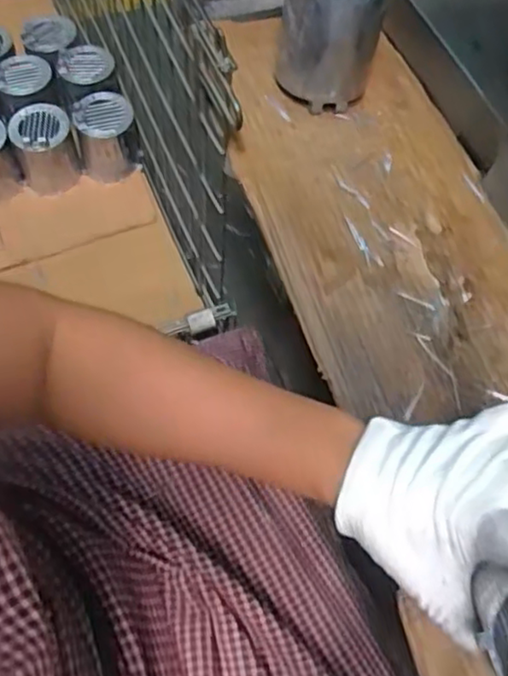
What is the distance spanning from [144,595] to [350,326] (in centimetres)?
26.8

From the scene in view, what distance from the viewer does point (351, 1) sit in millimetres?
494

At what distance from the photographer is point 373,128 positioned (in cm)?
59.3

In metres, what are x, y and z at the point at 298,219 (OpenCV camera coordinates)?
(0.037, -0.100, 0.536)

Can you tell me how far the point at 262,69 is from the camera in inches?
23.76

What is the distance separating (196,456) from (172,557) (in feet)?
0.65

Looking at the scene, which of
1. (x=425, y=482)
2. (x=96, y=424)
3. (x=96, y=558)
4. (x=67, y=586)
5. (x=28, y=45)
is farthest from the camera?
(x=28, y=45)

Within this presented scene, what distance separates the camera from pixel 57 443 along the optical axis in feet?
1.86

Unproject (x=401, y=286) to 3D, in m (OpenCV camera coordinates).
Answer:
(0.118, -0.043, 0.525)

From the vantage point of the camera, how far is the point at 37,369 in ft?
1.25

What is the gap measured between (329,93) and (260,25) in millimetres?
135

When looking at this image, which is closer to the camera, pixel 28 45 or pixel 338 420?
pixel 338 420

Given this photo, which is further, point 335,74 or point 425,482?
point 335,74

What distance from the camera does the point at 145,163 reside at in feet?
3.35

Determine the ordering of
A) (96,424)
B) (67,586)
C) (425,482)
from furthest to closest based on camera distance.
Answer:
(67,586) > (96,424) > (425,482)

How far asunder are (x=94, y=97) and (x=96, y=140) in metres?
0.07

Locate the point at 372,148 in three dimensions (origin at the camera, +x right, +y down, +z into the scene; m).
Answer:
(0.108, -0.174, 0.581)

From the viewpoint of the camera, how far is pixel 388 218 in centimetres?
54.7

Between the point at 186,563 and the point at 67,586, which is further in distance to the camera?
the point at 186,563

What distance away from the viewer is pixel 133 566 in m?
0.54

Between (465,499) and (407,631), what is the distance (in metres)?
0.13

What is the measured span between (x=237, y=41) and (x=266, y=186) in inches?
7.13

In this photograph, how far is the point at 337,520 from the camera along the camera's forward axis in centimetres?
39.0
